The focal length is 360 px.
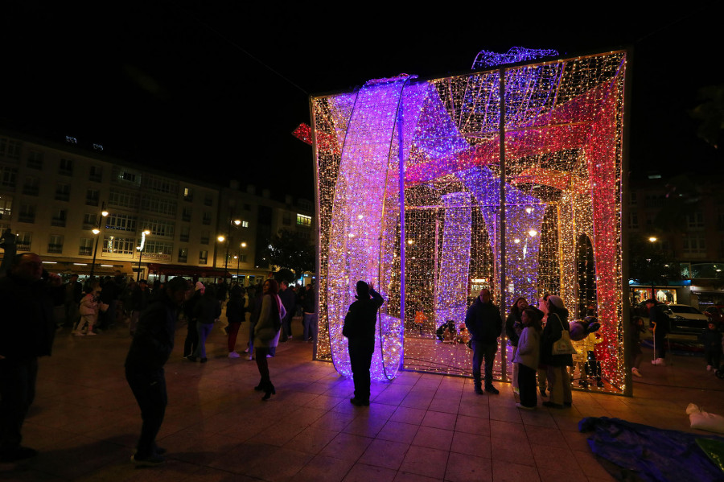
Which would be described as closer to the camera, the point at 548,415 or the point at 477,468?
the point at 477,468

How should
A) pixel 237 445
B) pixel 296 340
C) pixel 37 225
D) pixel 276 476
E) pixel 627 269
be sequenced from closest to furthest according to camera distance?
pixel 276 476, pixel 237 445, pixel 627 269, pixel 296 340, pixel 37 225

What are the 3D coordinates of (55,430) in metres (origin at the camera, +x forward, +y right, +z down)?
(3.86, -3.24, 2.00)

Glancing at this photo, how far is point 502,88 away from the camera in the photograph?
6.70 m

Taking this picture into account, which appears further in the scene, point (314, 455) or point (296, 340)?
point (296, 340)

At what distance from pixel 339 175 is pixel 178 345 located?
20.4 feet

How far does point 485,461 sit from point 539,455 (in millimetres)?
638

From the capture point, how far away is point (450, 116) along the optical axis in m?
7.87

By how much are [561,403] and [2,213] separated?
37.2 meters

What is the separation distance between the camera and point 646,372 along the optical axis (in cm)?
804

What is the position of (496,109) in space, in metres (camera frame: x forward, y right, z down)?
(7.46, 2.76, -2.68)

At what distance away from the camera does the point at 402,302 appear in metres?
6.43

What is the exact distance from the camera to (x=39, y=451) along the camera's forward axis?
3381 millimetres

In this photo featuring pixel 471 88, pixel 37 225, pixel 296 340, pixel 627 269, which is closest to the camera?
pixel 627 269

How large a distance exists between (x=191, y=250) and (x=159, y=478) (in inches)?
1606

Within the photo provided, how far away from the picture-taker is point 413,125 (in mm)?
7242

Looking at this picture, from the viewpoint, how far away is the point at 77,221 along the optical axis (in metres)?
31.4

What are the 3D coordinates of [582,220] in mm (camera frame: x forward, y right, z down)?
(8516, 5133, -469)

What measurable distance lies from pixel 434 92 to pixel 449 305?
19.2 ft

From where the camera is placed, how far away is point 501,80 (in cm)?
668

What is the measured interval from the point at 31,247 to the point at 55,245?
5.18ft

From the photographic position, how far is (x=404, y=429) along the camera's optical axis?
167 inches

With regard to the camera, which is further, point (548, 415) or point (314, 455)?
point (548, 415)
